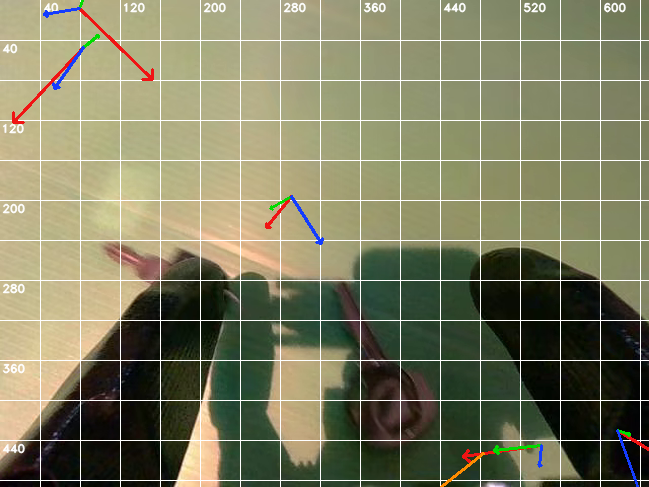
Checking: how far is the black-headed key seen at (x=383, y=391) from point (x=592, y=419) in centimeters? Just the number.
6.4
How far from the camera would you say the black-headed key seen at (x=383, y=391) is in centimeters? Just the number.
12.3
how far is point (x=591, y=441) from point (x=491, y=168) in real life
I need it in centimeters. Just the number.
10.8
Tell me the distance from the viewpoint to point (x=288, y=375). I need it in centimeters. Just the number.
12.5
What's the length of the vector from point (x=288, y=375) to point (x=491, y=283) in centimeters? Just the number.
6.6
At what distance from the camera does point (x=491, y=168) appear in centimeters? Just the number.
15.6
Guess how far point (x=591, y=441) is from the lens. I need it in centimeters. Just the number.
6.9
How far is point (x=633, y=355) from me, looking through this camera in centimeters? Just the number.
6.1
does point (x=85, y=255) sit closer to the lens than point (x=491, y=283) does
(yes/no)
no
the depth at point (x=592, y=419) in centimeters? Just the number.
6.8
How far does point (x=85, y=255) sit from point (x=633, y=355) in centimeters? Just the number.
14.3
